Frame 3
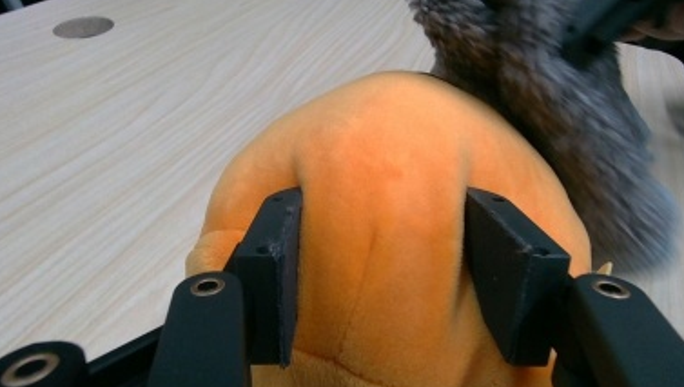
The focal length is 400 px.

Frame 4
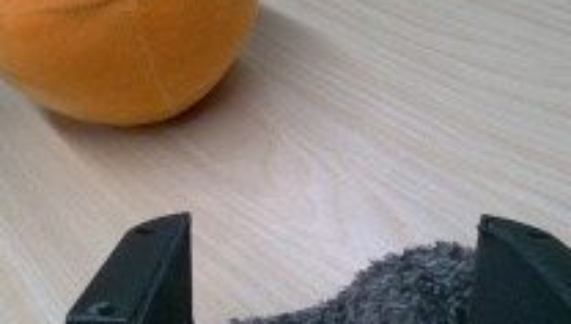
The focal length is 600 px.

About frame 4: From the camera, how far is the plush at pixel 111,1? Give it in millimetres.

217 mm

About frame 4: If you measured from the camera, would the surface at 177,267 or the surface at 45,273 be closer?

The surface at 177,267

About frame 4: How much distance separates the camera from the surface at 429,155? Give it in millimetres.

242 mm

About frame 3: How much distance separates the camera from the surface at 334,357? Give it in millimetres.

86 mm

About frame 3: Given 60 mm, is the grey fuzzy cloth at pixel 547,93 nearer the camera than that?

No

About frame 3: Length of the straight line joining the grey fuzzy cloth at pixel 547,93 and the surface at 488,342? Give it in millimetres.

79 mm

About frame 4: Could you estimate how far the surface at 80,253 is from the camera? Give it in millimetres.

223 mm

